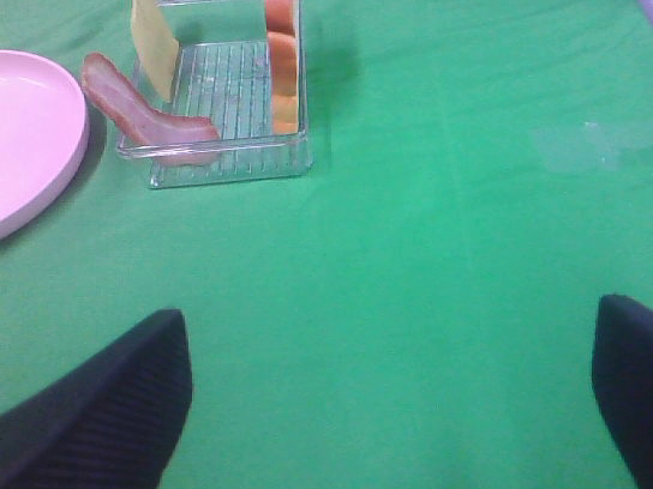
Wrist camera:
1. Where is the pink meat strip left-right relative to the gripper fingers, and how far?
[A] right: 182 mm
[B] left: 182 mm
B
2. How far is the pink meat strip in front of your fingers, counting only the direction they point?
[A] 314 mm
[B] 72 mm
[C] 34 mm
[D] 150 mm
A
